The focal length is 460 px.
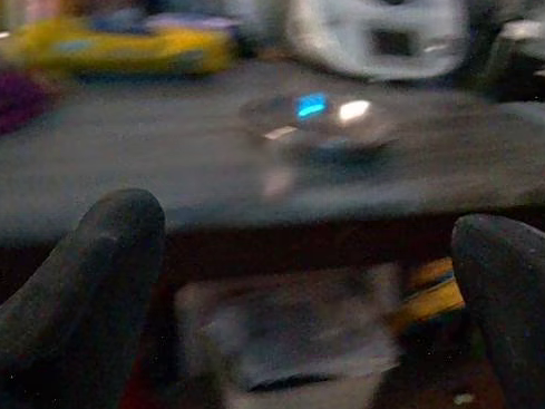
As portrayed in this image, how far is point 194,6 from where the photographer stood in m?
0.863

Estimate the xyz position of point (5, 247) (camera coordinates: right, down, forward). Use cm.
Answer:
(-17.1, 2.8, 29.0)

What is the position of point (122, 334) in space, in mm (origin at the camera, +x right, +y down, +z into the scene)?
(-26, 23, 80)

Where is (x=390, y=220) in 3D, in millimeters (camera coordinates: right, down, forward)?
(97, 13, 369)

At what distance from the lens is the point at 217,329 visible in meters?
0.849

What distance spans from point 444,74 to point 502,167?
37.9 centimetres

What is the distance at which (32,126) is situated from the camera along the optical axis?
1.369ft

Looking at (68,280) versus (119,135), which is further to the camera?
(119,135)

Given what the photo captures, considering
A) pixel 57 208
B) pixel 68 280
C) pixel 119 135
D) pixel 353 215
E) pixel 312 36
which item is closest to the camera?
pixel 68 280

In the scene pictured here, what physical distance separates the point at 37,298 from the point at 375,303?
948 millimetres

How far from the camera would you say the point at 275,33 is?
907 millimetres

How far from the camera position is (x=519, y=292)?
0.250 ft

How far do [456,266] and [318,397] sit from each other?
2.809 feet

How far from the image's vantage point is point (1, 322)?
0.062m

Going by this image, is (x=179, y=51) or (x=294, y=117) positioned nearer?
(x=294, y=117)

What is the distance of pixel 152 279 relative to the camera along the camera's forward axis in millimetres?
97

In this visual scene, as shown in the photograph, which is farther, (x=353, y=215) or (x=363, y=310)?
(x=363, y=310)

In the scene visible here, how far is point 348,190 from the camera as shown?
370mm

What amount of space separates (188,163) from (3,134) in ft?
0.548

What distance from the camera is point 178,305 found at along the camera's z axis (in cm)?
94.3

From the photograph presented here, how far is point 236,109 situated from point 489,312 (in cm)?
46.2

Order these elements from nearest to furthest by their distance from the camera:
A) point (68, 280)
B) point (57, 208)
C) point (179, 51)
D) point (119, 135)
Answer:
point (68, 280), point (57, 208), point (119, 135), point (179, 51)

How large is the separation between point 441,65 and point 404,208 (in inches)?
19.56
